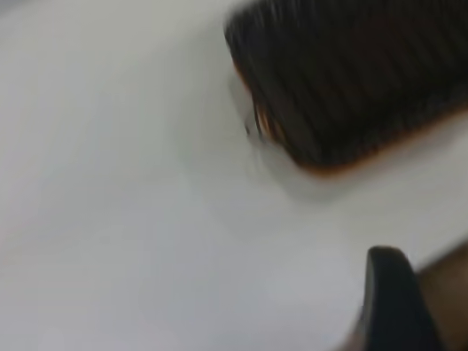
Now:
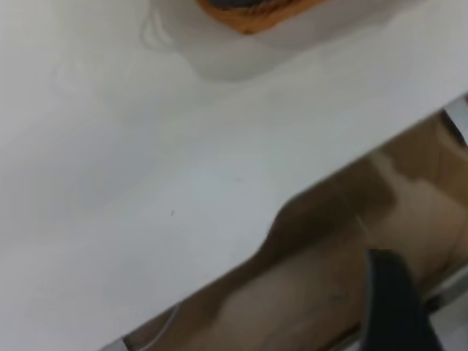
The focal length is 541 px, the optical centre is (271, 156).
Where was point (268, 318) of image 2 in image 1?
out of view
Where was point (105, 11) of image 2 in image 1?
[220, 153]
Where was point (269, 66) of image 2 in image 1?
[351, 190]
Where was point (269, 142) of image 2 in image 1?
[355, 255]
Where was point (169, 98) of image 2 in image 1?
[273, 221]
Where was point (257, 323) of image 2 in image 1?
out of view
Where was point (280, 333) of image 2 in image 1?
out of view
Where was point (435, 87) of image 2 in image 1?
out of view
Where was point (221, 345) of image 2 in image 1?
out of view
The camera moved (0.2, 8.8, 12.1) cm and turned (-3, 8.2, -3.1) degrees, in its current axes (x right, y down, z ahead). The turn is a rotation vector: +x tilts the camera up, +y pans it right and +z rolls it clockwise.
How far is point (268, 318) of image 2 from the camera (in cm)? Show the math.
Same point in image 1: out of view, so can't triangulate
Depth by eye: about 121.8 cm
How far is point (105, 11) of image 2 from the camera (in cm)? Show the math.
Same point in image 1: (220, 153)
Lens distortion: small
With the camera's turn undone = (220, 153) rotated by (3, -8.2, 3.1) degrees = (141, 119)
Shift in y = 119 - 11 = 108 px
Pixels from centre = 119 - 156 = -37 px
Depth = (focal length * move down - pixels from centre * move ahead) / shift = (541 * 8.8 - (-37) * 12.1) / 108 = (4760.8 - (-447.7)) / 108 = 5208.5 / 108 = 48.2 cm
